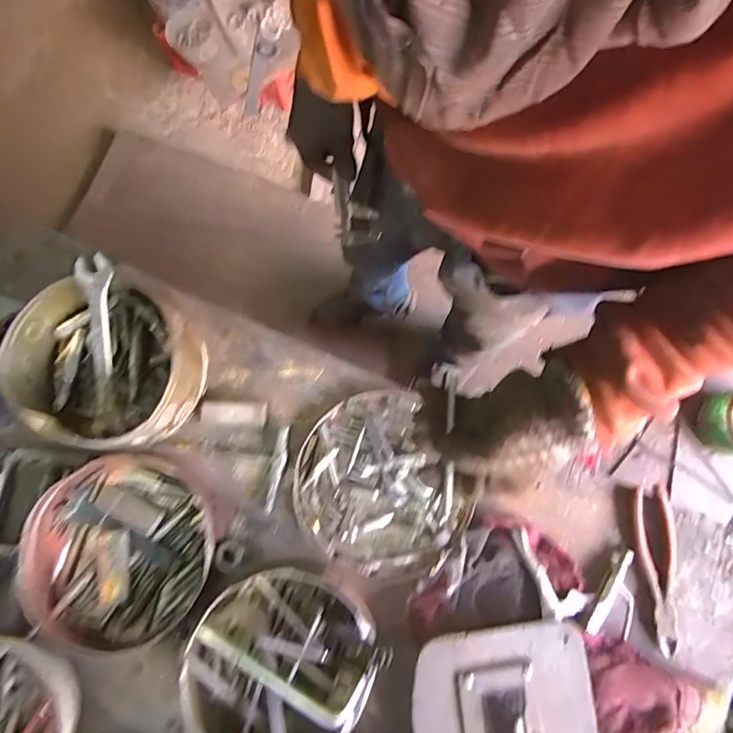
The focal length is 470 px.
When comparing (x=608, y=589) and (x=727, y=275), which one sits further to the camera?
(x=608, y=589)

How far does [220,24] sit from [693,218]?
149.4cm

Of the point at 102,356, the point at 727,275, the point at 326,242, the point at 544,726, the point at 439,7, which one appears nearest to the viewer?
the point at 439,7

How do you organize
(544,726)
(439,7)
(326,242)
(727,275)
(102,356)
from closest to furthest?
(439,7), (727,275), (544,726), (102,356), (326,242)

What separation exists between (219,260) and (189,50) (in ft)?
1.81

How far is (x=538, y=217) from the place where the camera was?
315 millimetres

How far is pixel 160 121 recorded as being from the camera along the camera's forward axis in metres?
1.48

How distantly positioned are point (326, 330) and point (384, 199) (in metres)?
0.68

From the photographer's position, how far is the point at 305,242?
1.34 meters

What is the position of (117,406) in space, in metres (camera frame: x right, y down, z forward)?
(-0.286, 0.047, 0.559)

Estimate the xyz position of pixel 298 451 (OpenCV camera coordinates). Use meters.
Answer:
(-0.079, 0.100, 0.557)

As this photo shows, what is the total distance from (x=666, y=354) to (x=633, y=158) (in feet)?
0.49

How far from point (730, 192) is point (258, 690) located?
0.57m

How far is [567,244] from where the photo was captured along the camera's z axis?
0.31 m

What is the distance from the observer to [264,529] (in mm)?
548

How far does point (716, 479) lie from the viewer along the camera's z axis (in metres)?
1.14

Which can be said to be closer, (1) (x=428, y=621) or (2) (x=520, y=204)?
(2) (x=520, y=204)

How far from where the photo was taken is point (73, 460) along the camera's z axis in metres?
0.55

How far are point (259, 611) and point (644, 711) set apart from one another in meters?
0.41

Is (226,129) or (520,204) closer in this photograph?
(520,204)

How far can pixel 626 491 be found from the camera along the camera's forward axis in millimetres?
527

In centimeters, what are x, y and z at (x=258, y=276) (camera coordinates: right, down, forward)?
(-28.5, -23.8, 128.1)

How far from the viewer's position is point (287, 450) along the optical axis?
558 millimetres
